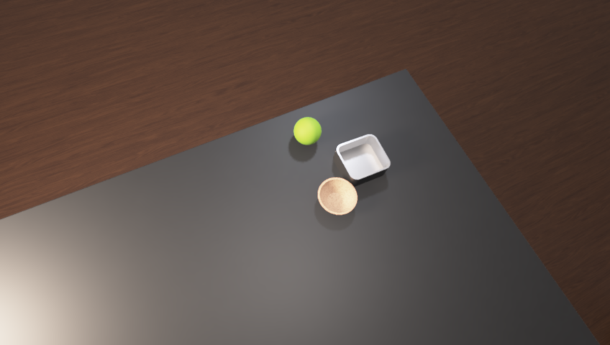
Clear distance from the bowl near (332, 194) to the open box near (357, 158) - 0.6 centimetres
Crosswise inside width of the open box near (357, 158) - 9.1 centimetres
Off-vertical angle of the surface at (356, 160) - 90 deg
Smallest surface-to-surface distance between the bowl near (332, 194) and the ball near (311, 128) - 9.8 centimetres
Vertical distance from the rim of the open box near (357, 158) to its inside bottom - 3.9 centimetres
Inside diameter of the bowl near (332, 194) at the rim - 8.4 centimetres
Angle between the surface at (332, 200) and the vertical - 89 deg
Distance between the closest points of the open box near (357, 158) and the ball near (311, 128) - 4.9 centimetres
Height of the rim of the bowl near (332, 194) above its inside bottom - 2.5 centimetres
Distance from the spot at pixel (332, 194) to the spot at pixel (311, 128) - 16.4 centimetres
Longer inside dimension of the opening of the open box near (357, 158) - 10.2 centimetres
